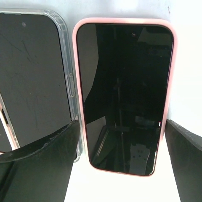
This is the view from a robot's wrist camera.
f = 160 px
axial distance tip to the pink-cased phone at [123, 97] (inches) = 0.2
